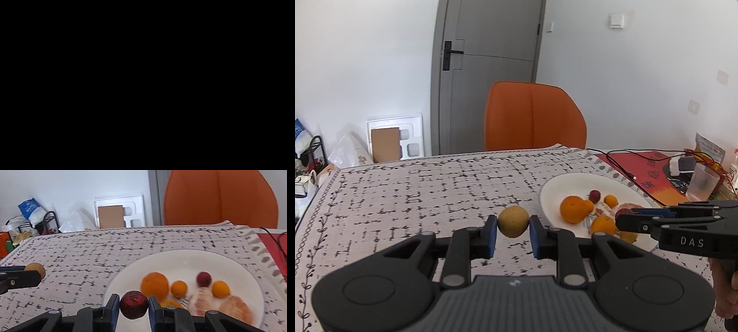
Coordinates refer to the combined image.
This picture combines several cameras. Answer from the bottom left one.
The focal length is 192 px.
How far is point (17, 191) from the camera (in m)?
1.81
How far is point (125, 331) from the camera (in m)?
0.20
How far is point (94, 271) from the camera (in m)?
0.35
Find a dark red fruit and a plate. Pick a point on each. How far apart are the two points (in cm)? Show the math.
Dark red fruit: pixel (134, 305), depth ≈ 11.9 cm
Plate: pixel (232, 274), depth ≈ 25.5 cm
Gap in the image plane ≈ 14.4 cm
Depth gap = 25.5 - 11.9 = 13.6 cm
Total distance = √(gap in the image plane² + depth gap²) = √(14.4² + 13.6²) = 19.8 cm
